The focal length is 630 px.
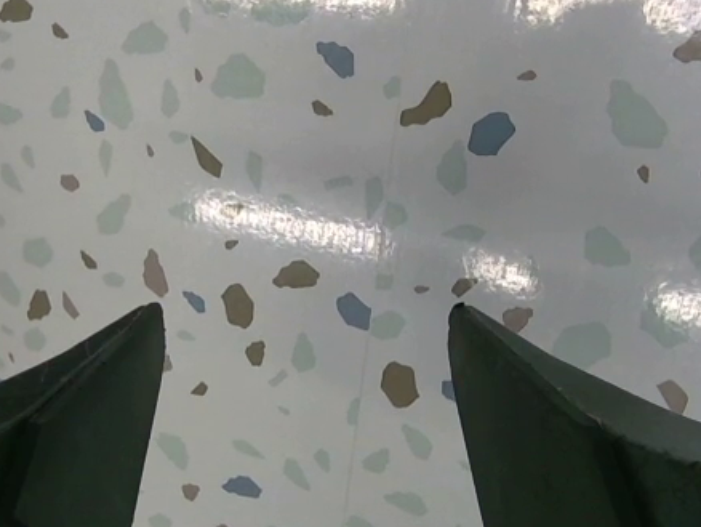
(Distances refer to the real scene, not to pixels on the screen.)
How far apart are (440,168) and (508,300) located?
5.0cm

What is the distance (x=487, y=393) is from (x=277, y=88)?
0.463ft

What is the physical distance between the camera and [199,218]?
0.247m

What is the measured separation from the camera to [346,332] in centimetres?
24.1

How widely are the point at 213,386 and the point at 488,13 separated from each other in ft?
0.600

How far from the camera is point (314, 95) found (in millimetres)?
216

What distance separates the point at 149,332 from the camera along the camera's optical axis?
0.133 metres

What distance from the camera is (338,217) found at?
228 millimetres

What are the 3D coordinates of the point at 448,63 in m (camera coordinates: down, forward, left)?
(-0.063, 0.199, -0.031)

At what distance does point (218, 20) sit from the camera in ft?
0.719

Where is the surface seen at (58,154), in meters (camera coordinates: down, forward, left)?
(-0.047, 0.261, 0.125)

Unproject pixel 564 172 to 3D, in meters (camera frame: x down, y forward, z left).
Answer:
(-0.028, 0.198, -0.066)

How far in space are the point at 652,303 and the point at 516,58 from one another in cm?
8.7

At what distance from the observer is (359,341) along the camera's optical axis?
0.241m

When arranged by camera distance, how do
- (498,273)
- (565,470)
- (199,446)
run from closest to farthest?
(565,470) < (498,273) < (199,446)

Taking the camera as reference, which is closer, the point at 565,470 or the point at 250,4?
the point at 565,470

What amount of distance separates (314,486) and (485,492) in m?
0.159

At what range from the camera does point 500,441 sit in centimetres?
11.3

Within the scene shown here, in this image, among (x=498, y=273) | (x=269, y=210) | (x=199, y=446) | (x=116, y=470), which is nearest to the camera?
(x=116, y=470)

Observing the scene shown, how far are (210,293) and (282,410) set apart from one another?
0.187 ft

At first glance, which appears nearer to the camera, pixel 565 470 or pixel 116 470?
pixel 565 470

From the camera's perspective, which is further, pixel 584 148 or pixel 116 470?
pixel 584 148

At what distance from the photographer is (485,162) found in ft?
0.673
